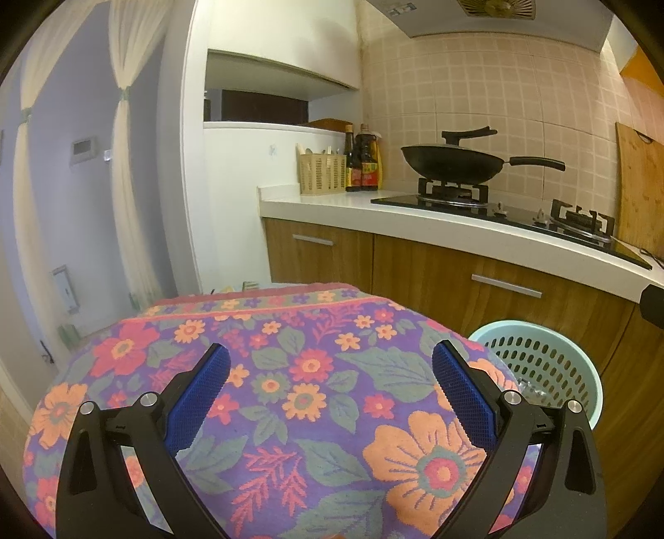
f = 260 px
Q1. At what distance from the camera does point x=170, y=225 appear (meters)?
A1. Its depth is about 0.722 meters.

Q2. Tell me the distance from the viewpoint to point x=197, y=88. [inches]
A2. That's 18.6 inches.

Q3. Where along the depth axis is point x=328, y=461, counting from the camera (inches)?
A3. The depth is 6.2 inches.

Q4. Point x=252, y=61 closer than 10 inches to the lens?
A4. Nope

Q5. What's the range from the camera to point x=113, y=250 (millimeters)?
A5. Roughly 1111 millimeters.

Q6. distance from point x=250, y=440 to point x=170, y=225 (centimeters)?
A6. Estimated: 78.6 centimeters.

